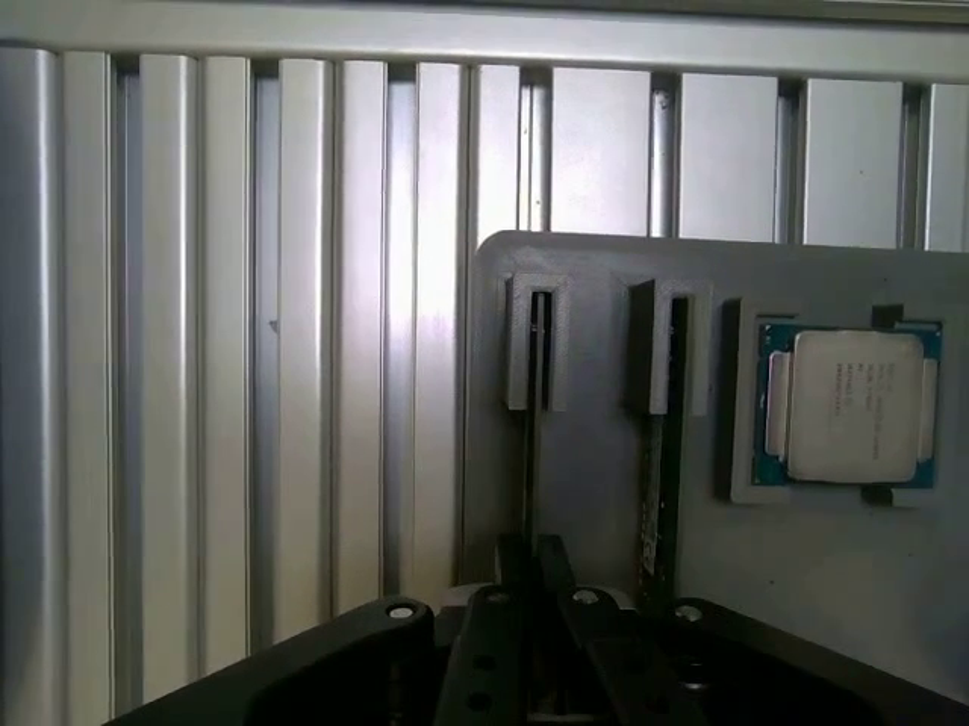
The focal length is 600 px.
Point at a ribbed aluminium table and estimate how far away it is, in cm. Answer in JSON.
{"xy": [229, 380], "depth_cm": 17.7}
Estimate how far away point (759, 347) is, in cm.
16.5
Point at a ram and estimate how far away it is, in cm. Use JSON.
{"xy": [530, 454], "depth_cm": 16.8}
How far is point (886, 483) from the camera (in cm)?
16.7
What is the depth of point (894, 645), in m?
0.179
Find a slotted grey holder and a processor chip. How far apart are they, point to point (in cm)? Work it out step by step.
Slotted grey holder: at (598, 454), depth ≈ 17.4 cm
Processor chip: at (848, 407), depth ≈ 16.3 cm
Offset across the image ≈ 6.9 cm
Depth offset = 17.4 − 16.3 = 1.1 cm
Total distance = √(offset across the image² + depth offset²) = √(6.9² + 1.1²) = 7.0 cm
